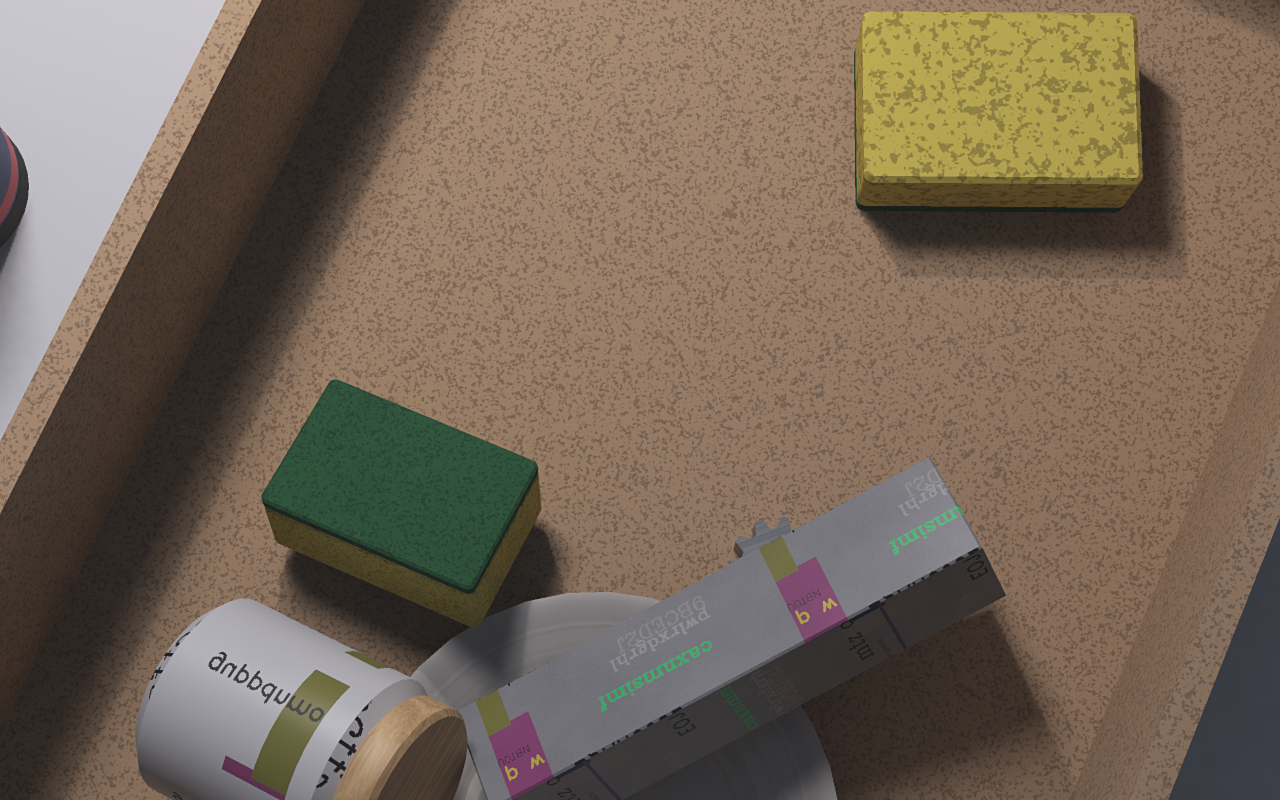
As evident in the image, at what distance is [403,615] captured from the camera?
873 mm

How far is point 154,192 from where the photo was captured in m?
0.785

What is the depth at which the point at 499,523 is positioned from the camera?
2.711ft

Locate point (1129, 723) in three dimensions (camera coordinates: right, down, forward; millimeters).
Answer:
(171, 113, 802)

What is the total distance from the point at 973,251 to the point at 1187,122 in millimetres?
101

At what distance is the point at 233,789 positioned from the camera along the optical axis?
77.8 cm

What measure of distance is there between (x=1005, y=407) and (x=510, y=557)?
201 millimetres

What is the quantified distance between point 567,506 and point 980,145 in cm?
20.9

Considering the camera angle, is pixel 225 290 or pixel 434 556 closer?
pixel 434 556

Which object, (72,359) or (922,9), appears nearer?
(72,359)

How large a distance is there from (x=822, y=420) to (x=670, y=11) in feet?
0.582

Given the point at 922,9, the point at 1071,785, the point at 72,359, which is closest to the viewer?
the point at 72,359

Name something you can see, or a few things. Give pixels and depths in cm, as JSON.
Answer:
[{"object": "box", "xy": [736, 647], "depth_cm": 80.0}]

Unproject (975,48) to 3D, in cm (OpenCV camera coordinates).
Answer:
(12.8, -13.4, 87.4)

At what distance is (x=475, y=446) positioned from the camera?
33.11 inches

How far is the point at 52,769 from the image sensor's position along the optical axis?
2.827ft

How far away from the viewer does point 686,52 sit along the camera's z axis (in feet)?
3.010

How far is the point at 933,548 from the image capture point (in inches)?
31.23
